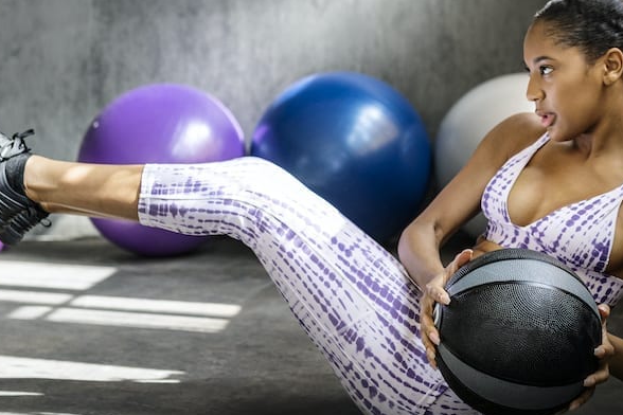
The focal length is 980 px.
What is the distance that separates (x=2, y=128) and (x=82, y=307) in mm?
1955

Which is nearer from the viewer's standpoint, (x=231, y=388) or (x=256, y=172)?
(x=256, y=172)

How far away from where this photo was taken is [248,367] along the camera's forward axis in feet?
8.70

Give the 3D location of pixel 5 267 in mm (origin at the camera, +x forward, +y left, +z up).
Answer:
(4207, 1320, -259)

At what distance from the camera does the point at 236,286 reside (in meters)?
3.82

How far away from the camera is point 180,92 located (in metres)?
4.30

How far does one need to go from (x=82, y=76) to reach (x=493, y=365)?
3.85 m

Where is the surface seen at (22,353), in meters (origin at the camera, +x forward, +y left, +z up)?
(2.78, 0.82, -0.41)

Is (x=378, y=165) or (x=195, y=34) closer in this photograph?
(x=378, y=165)

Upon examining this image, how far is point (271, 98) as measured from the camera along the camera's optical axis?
5023mm

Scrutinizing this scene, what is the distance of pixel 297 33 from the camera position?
16.4 feet

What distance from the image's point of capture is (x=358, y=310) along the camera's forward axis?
1854mm

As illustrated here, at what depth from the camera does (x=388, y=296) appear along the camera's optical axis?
1.86 metres

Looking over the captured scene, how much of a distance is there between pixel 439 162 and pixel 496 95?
1.32ft

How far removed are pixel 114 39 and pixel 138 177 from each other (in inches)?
127

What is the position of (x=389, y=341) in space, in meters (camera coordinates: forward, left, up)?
(1.85, -0.14, -0.25)

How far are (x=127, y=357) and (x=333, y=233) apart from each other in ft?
3.56

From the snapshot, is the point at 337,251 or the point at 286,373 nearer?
the point at 337,251

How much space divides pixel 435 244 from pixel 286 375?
71 centimetres

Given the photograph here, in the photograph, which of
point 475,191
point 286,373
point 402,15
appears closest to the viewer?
point 475,191

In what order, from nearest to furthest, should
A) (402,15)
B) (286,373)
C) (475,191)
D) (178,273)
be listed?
(475,191)
(286,373)
(178,273)
(402,15)

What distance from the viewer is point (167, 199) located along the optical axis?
1.90 m

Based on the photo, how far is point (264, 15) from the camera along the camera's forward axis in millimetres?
4990
